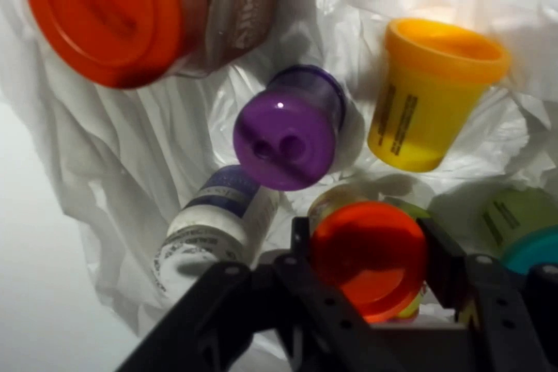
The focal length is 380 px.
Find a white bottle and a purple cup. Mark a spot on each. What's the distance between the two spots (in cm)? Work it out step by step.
White bottle: pixel (216, 221), depth ≈ 17.8 cm
Purple cup: pixel (290, 132), depth ≈ 15.6 cm
Difference across the image ≈ 5.2 cm
Depth difference = 17.8 − 15.6 = 2.2 cm
Distance = √(difference across the image² + depth difference²) = √(5.2² + 2.2²) = 5.6 cm
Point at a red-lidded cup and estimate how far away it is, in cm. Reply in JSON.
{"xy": [371, 264], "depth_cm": 15.3}
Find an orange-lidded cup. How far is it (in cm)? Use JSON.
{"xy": [428, 97], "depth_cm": 14.8}
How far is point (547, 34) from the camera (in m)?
0.146
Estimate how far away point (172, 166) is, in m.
0.230
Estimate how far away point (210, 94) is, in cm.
21.9
